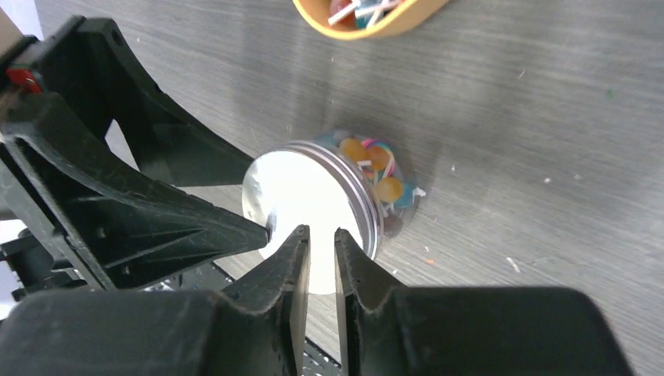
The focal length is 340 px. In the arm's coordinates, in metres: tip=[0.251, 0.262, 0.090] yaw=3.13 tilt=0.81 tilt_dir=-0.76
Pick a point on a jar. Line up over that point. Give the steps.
Jar: at (326, 183)
Spot straight below the gripper: (382, 197)
Offset right in the image ~ -0.007 m
Offset up in the image ~ 0.018 m
Image right, in the arm's axes = (cos(yaw), sin(yaw)) = (cos(3.13), sin(3.13)) = (-1.000, 0.012)
Image up, in the arm's axes = (-sin(yaw), cos(yaw)) = (-0.012, -1.000)
Move = offset right * image right + offset up * image up = -0.007 * (-1.000, 0.012) + 0.018 * (-0.012, -1.000) = (0.007, -0.018) m
Goal = tip + move = (0.251, 0.262) + (0.007, -0.018) = (0.258, 0.244) m
Distance to move = sqrt(0.007**2 + (-0.018)**2) = 0.019 m
Lined up to begin with (within 0.02 m)? 0.019 < 0.02, so yes
